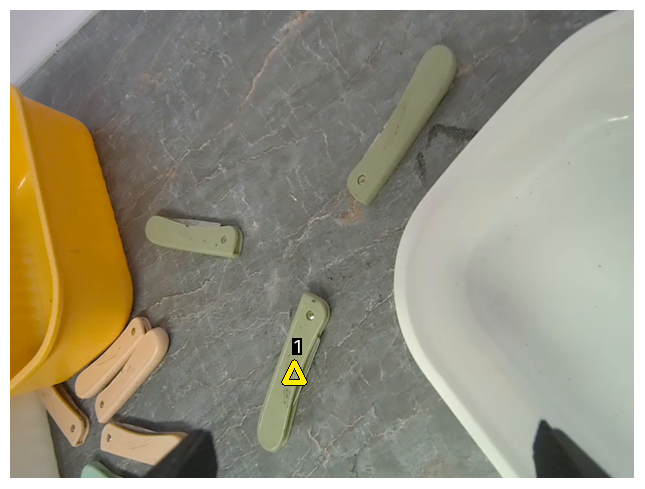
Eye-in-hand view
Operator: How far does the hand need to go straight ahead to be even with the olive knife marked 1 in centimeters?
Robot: That'd be 12 centimeters.
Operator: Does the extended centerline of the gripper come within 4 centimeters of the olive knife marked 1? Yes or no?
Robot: no
